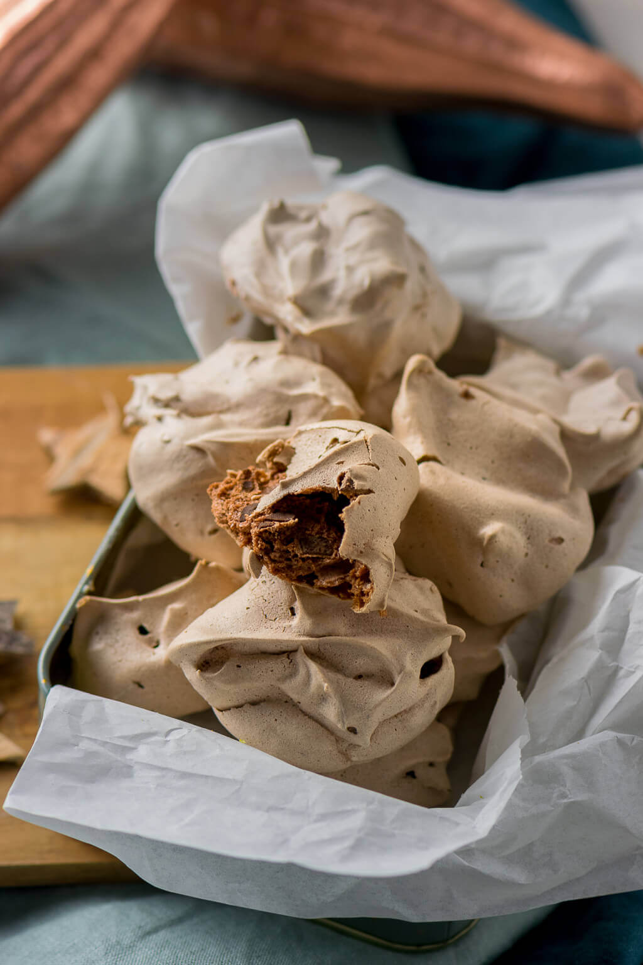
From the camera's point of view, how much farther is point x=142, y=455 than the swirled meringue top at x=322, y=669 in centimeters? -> 4.6
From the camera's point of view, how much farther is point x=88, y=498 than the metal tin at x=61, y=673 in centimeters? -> 10.3
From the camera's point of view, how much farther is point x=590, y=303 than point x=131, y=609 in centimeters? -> 6.7
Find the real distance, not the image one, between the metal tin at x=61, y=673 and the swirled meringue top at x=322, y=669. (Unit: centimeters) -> 7.6
